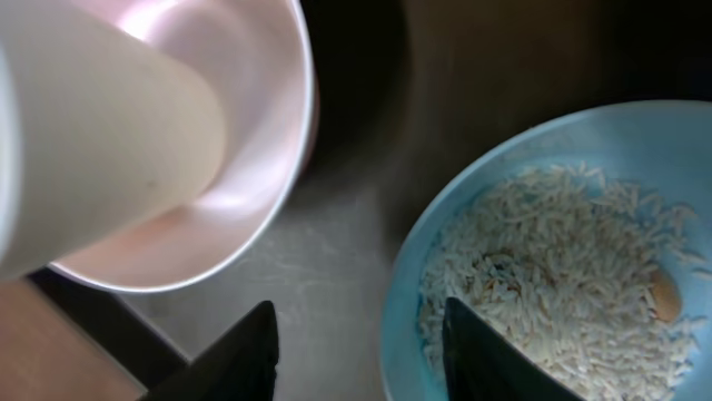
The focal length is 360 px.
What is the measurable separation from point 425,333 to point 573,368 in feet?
0.191

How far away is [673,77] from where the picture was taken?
0.392ft

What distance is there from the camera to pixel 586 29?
0.401 ft

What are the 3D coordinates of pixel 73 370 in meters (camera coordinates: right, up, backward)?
(-0.142, -0.088, -0.183)

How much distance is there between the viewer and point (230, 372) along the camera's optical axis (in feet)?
0.217

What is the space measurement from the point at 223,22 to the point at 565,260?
0.156 metres

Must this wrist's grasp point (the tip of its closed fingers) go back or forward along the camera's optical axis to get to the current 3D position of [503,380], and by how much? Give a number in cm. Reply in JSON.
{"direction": "back", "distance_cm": 3.4}

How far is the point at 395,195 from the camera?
14.2 cm

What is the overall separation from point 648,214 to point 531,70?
0.061 m

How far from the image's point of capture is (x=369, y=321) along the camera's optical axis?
0.151 meters

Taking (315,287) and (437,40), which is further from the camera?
(315,287)

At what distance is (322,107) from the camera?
143 millimetres

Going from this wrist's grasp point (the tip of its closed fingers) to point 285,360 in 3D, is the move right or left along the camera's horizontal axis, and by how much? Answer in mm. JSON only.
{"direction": "left", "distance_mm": 30}

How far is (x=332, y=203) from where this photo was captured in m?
0.147

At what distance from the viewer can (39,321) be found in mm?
183

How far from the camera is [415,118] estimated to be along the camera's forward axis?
13.7cm

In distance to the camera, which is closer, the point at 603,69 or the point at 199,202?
the point at 603,69

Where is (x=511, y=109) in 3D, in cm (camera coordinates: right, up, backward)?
(5.7, 3.2, -13.0)

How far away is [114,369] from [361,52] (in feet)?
0.625

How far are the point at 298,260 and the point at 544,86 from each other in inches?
4.53

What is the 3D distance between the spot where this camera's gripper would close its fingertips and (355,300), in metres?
0.056

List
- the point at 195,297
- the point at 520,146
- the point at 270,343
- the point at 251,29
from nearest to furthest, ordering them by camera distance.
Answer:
1. the point at 270,343
2. the point at 520,146
3. the point at 251,29
4. the point at 195,297

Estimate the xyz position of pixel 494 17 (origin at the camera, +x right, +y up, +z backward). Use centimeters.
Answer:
(5.0, 6.4, -12.7)

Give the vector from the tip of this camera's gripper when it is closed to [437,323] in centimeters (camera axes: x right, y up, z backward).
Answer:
(3.1, -1.0, -3.4)

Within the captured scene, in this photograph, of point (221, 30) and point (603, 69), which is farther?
point (221, 30)

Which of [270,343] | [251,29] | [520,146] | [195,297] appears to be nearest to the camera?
[270,343]

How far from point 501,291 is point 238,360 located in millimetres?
98
